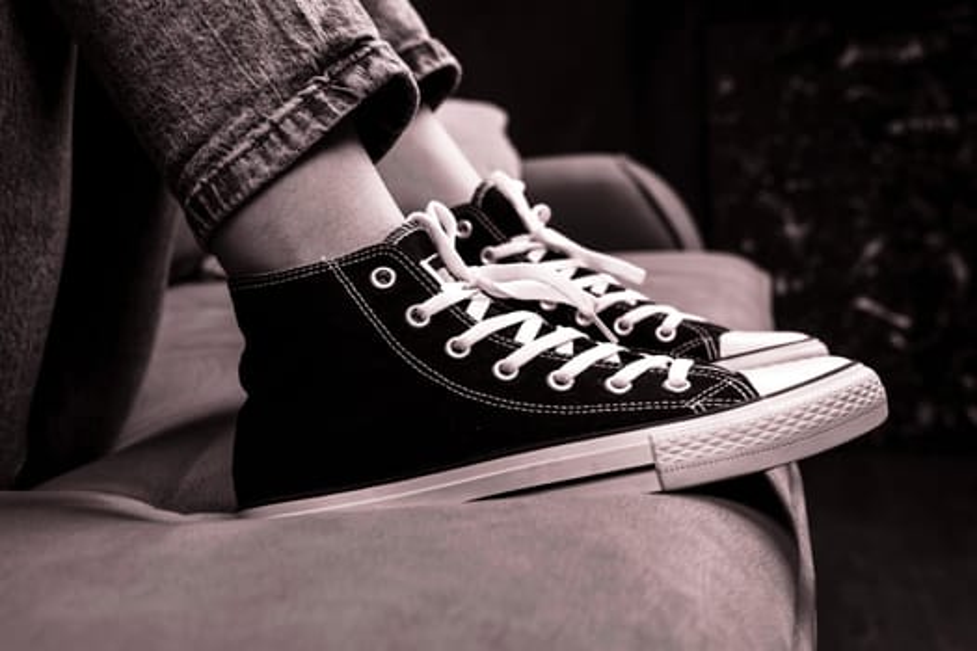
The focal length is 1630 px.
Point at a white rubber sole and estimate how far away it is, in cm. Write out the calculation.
Location: (652, 447)
Edge pixels: (239, 514), (886, 408)
Size in pixels = sqrt((886 - 239)^2 + (514 - 408)^2) = 656 px
True size: about 26.3 cm
Distance from the camera = focal length * true size / size in pixels = 1630 * 26.3 / 656 = 65.3 cm
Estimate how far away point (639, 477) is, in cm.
64.6
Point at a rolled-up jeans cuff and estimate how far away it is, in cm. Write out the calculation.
Location: (300, 131)
Edge pixels: (185, 205), (406, 67)
Size in pixels = sqrt((406 - 185)^2 + (205 - 67)^2) = 261 px
True size: about 10.6 cm
Distance from the camera = focal length * true size / size in pixels = 1630 * 10.6 / 261 = 66.2 cm
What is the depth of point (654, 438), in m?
0.65
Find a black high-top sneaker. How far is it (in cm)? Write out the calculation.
Location: (488, 389)
Edge pixels: (242, 372), (884, 417)
Size in pixels = sqrt((884 - 242)^2 + (417 - 372)^2) = 644 px
True size: about 26.5 cm
Distance from the camera = focal length * true size / size in pixels = 1630 * 26.5 / 644 = 67.1 cm
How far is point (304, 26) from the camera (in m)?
0.66
